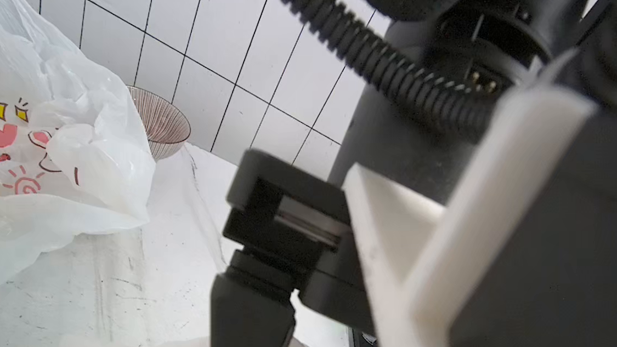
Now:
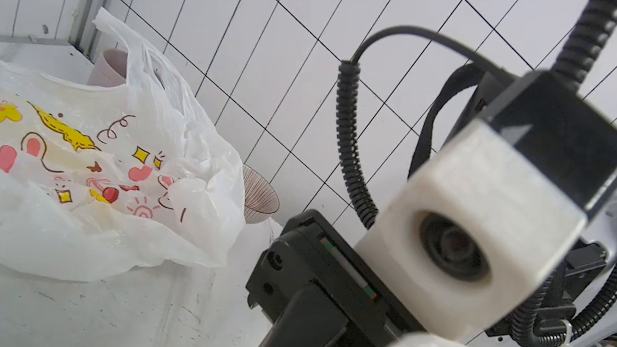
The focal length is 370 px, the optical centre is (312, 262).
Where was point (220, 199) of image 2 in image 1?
[115, 145]
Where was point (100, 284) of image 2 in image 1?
[8, 286]
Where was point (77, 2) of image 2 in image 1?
out of view
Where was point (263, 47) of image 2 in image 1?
out of view
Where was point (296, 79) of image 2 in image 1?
out of view
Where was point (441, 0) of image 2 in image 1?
out of view
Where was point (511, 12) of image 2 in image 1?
out of view
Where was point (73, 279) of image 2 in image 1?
out of view
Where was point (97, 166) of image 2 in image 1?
out of view
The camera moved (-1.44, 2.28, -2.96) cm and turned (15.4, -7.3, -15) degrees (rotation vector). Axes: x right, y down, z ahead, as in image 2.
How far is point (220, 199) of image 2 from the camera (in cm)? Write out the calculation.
In image 1: (115, 145)
Lens distortion: small, but non-square pixels can throw off triangulation
Estimated depth ≈ 42.6 cm
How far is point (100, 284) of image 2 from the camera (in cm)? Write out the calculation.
In image 1: (8, 286)
Lens distortion: small
With the camera's turn undone = (8, 286) rotated by (-15.4, 7.3, 15) degrees = (65, 311)
Disparity in x = 65 - 100 = -35 px
Pixels from centre = 65 - 312 = -247 px
Depth = (focal length * move right - pixels from centre * move ahead) / disparity = (370 * (-1.44) - (-247) * (-2.96)) / (-35) = (-532.8 - 731.12) / (-35) = -1263.92 / (-35) = 36.1 cm
